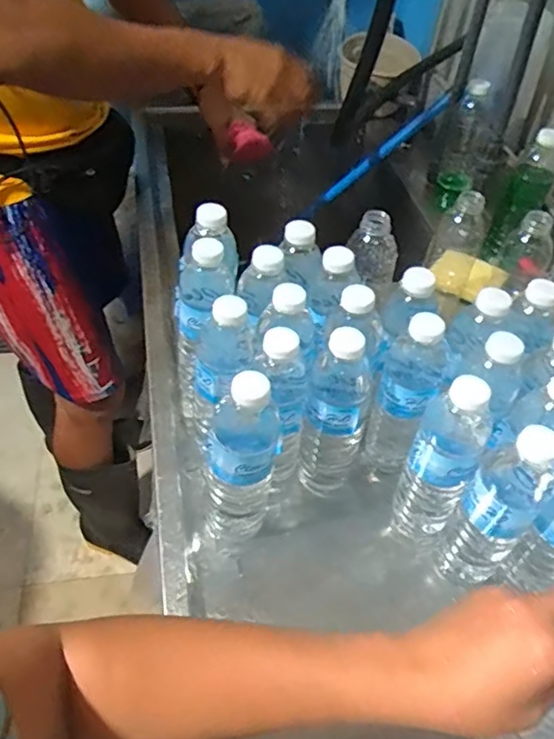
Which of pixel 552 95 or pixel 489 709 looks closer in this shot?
pixel 489 709

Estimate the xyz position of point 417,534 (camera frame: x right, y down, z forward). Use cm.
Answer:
(14.6, 17.1, 61.0)

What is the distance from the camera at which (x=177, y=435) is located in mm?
686

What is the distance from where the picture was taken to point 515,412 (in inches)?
21.35

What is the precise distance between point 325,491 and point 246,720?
0.321 metres

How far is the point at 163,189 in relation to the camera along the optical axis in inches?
42.06

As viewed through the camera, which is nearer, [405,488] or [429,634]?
[429,634]

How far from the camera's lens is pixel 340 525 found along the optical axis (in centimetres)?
62.8

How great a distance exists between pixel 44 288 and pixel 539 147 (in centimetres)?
76.1

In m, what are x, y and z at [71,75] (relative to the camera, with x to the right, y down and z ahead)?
(-0.234, -0.335, 0.671)

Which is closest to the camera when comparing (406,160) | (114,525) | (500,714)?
(500,714)

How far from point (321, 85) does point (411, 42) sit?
550 mm

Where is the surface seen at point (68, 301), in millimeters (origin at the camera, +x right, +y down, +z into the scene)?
(-338, -110, 955)

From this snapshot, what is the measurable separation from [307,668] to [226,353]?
1.163ft

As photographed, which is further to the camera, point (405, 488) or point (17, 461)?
point (17, 461)

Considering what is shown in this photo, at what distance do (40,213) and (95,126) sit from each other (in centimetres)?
17.1

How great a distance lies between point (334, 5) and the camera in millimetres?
808

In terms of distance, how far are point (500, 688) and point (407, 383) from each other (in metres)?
0.307

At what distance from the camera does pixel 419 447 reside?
53.3 centimetres

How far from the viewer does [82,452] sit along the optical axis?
3.835 feet

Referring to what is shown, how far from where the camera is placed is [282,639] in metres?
0.355

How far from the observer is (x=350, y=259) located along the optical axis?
59.6 cm

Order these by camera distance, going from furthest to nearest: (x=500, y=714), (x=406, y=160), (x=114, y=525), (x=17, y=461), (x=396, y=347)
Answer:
(x=17, y=461) > (x=114, y=525) > (x=406, y=160) > (x=396, y=347) > (x=500, y=714)
